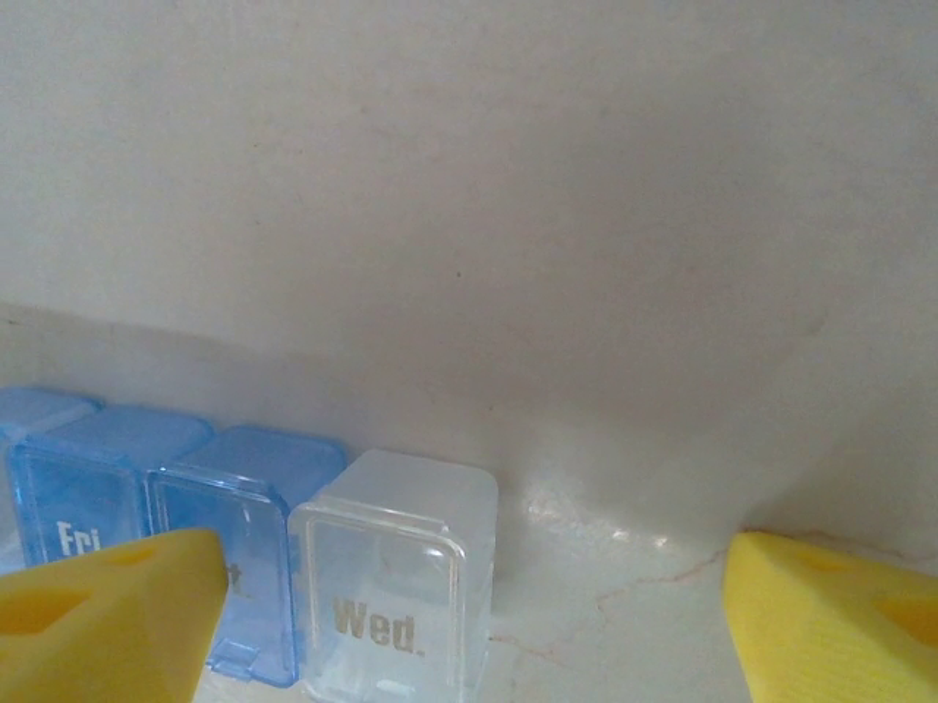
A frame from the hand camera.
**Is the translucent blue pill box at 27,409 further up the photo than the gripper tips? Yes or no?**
yes

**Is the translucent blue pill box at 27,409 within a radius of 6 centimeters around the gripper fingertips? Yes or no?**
no

